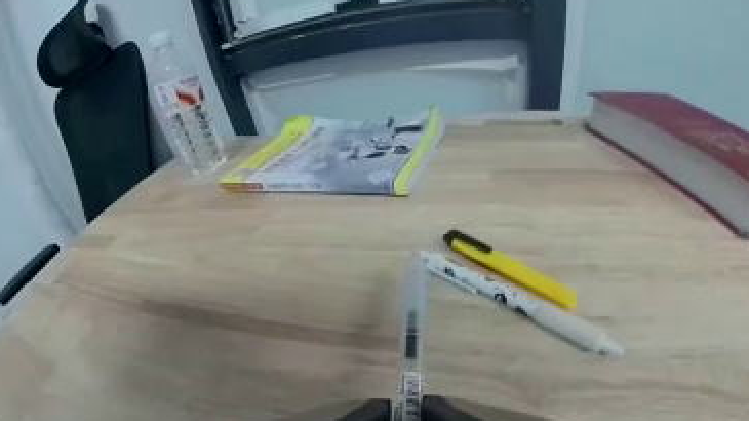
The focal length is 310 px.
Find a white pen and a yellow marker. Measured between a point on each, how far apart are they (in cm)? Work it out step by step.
White pen: pixel (550, 317), depth ≈ 16.9 cm
Yellow marker: pixel (460, 241), depth ≈ 22.8 cm
Offset across the image ≈ 6.3 cm
Depth offset = 22.8 - 16.9 = 5.9 cm
Total distance = √(offset across the image² + depth offset²) = √(6.3² + 5.9²) = 8.6 cm
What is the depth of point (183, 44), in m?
0.67
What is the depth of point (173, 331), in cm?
20.1
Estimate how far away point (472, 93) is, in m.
0.79
